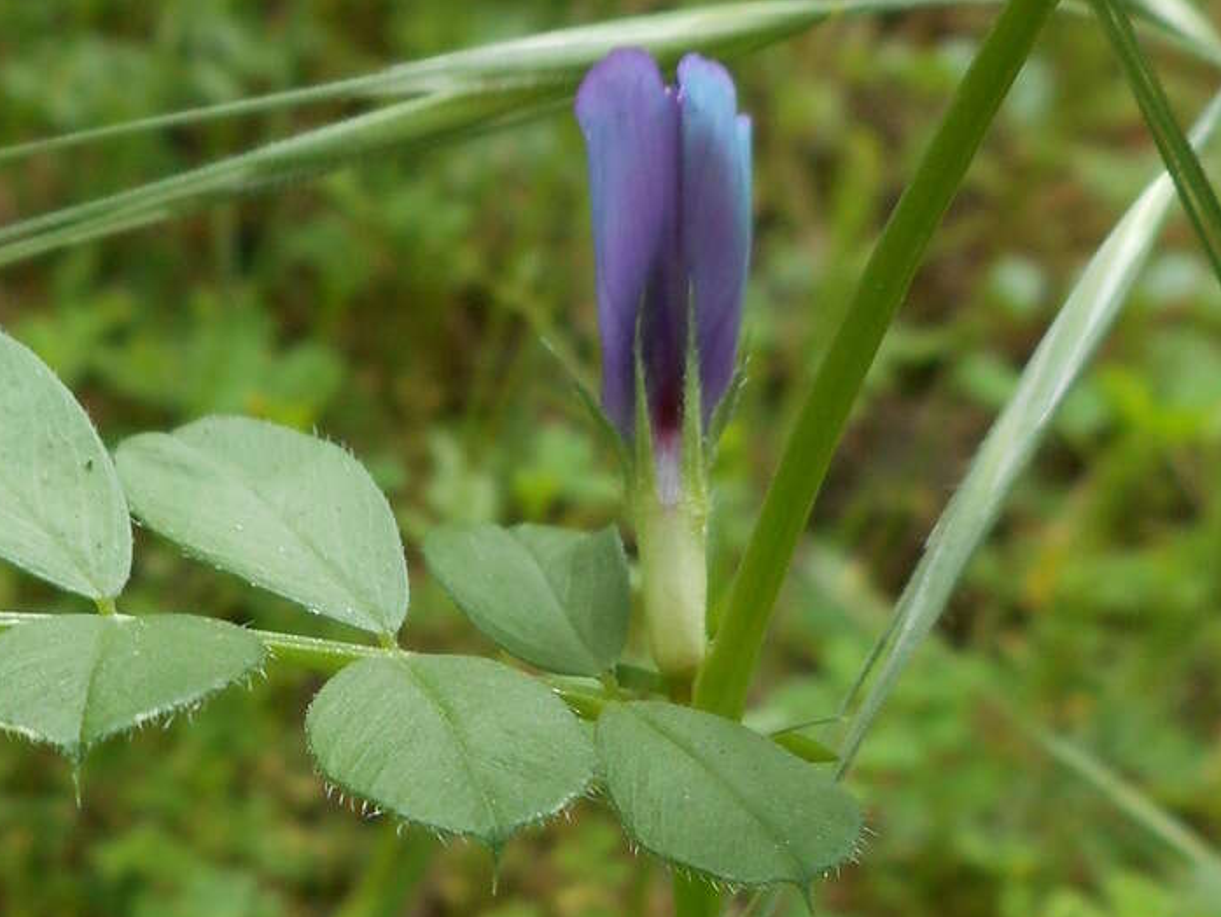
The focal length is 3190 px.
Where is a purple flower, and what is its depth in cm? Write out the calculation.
Position in the image: (667, 242)
Opposite edges: (642, 48), (670, 485)
Span in pixels = √((670 − 642)² + (485 − 48)²) = 438 px
Physical span ≈ 1.8 cm
Distance = focal length × physical span / span in pixels = 3190 × 1.8 / 438 = 13.1 cm
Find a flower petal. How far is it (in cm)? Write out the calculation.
Position in the image: (635, 238)
Opposite edges: (625, 48), (653, 427)
Span in pixels = √((653 − 625)² + (427 − 48)²) = 380 px
Physical span ≈ 1.6 cm
Distance = focal length × physical span / span in pixels = 3190 × 1.6 / 380 = 13.4 cm
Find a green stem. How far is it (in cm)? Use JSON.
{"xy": [889, 300], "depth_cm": 11.6}
